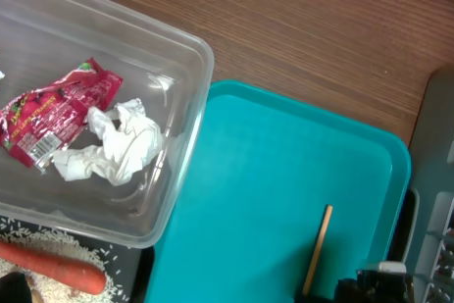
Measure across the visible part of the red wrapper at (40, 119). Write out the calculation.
Actual size ≈ 12.2 cm
Edge pixels: (9, 150), (98, 65)
Size in pixels = √((98 − 9)² + (150 − 65)²) = 123 px
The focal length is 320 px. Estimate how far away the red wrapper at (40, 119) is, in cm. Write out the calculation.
Depth = focal length × actual size / size in pixels = 320 × 12.2 / 123 = 31.7 cm
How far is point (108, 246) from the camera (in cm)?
36.2
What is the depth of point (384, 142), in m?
0.411
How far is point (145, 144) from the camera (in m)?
0.322
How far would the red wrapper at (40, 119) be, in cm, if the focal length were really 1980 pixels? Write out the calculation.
Depth = focal length × actual size / size in pixels = 1980 × 12.2 / 123 = 196.4 cm
